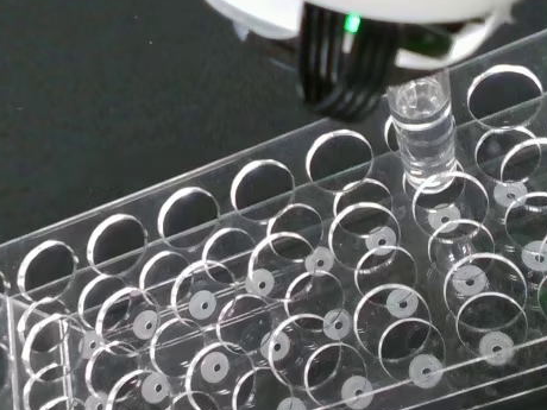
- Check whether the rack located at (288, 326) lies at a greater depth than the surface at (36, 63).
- nope
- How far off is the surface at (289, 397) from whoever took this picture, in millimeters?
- 251 mm
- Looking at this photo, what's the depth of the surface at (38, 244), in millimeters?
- 225 mm
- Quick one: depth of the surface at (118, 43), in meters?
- 0.347 m
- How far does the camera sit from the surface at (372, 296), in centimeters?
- 25.4 cm
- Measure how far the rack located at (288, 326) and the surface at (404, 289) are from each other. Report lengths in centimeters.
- 4.3 cm
